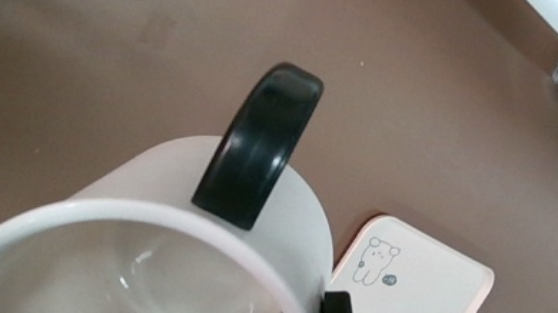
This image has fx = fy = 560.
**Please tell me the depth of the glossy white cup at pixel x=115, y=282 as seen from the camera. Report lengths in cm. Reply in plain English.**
In this image, the depth of the glossy white cup at pixel x=115, y=282 is roughly 19 cm.

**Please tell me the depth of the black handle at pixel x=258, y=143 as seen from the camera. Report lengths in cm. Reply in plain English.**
In this image, the depth of the black handle at pixel x=258, y=143 is roughly 14 cm.

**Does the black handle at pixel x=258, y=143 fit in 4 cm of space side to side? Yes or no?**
yes

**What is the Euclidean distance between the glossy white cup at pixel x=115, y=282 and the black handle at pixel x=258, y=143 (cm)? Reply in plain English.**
A string stretched from the glossy white cup at pixel x=115, y=282 to the black handle at pixel x=258, y=143 would measure 9 cm.

